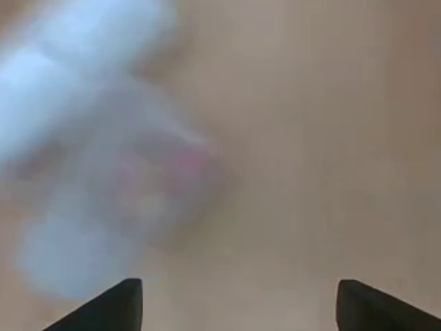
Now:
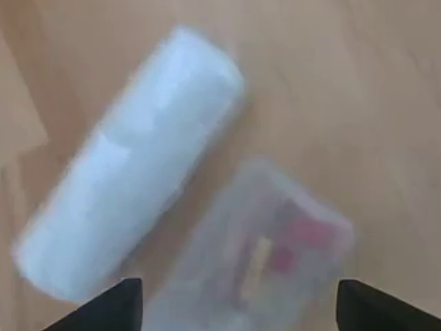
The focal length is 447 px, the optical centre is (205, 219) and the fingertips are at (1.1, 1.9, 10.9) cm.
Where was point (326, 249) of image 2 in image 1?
[200, 175]
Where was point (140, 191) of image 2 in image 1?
[56, 97]
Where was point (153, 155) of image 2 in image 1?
[68, 69]
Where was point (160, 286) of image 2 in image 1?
[52, 182]
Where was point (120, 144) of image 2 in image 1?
[39, 52]
